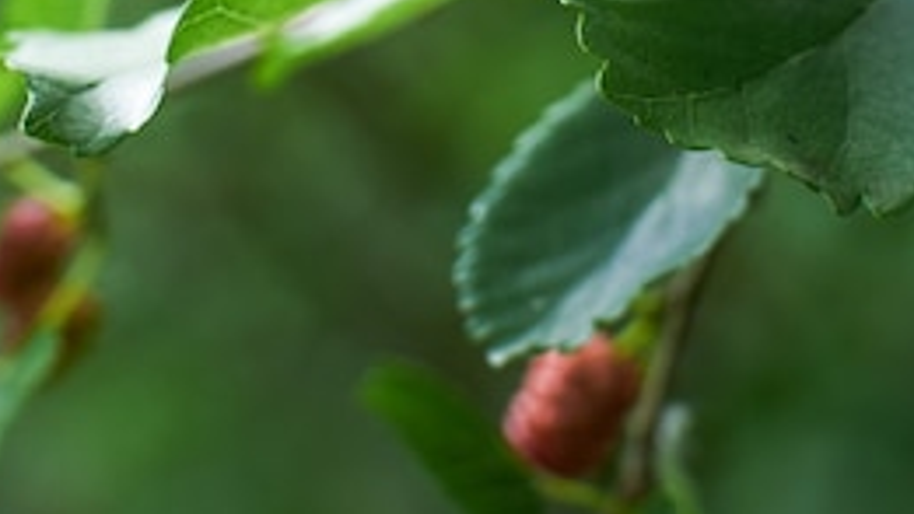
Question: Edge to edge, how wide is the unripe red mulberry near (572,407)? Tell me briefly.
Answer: 1.2 centimeters

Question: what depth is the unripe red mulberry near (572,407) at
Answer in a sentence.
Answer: That's 31.9 centimeters.

